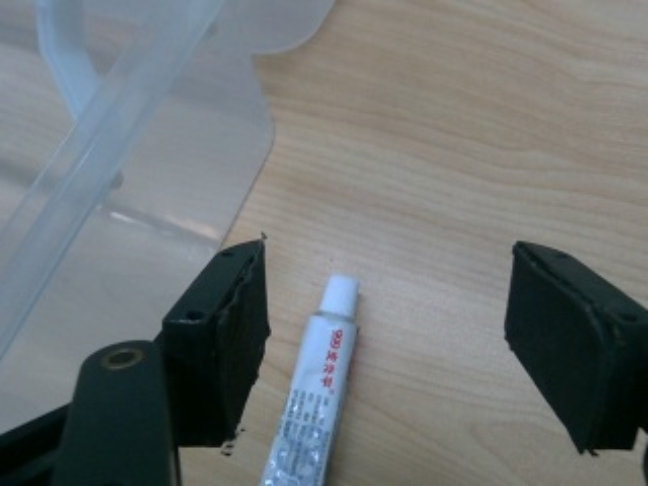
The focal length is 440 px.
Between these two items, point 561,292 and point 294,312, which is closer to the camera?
point 561,292

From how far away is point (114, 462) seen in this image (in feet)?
0.165

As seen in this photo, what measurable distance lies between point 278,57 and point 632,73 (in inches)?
7.36

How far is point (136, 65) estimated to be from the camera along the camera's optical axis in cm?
12.7

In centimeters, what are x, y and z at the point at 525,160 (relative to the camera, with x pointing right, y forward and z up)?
(9.7, 20.6, 4.0)

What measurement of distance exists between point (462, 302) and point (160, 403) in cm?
15.2

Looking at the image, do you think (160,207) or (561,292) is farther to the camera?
(160,207)

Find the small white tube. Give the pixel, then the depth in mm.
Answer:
[314, 403], 165 mm

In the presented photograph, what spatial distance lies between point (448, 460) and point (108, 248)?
7.01 inches

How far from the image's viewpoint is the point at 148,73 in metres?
0.128

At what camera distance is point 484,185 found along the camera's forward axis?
8.06 inches

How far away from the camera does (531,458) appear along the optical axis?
0.164m

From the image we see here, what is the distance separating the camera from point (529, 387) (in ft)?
0.565

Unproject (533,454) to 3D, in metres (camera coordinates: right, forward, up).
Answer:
(0.081, 0.164, -0.082)

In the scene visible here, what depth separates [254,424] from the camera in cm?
18.1

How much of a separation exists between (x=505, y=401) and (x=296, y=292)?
0.098 meters

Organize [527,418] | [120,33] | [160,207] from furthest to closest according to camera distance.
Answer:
[120,33], [160,207], [527,418]

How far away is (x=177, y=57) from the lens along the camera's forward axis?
132 millimetres
